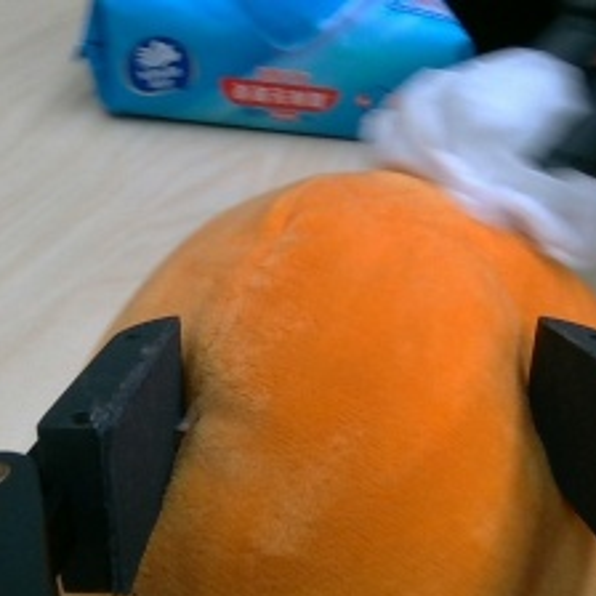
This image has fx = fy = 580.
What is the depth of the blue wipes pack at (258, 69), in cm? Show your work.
Real size ≈ 16.5 cm
Edges: (91, 69), (416, 69)
Apparent size = 416 − 91 = 325 px
Distance = focal length × real size / apparent size = 580 × 16.5 / 325 = 29.4 cm
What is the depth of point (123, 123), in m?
0.309
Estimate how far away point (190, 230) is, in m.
0.256
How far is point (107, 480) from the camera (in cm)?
6.6
